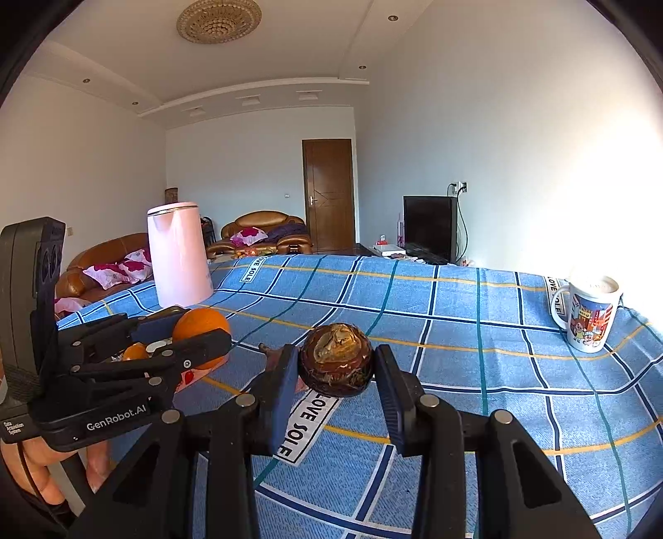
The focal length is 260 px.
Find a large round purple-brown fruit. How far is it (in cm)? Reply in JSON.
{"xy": [335, 354], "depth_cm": 11.2}
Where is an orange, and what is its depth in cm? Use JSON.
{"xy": [206, 319], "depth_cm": 15.9}
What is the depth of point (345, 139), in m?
4.06
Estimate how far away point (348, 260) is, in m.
0.51
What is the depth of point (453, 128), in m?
1.44
